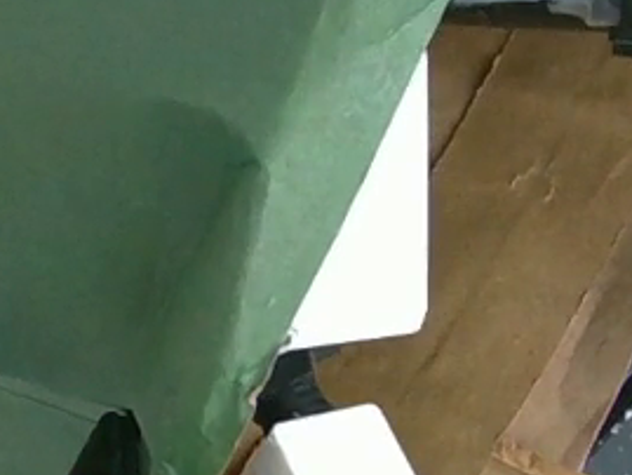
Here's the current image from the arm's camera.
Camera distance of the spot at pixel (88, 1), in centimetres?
Roughly 13.0 cm

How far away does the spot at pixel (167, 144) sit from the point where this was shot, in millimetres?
Roughly 120 mm

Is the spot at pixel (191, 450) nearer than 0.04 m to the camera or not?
No

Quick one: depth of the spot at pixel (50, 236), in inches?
Roughly 4.8 in

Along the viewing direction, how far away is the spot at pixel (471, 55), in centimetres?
Roughly 23.8 cm

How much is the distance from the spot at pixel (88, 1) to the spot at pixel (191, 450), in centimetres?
Roughly 6.1 cm

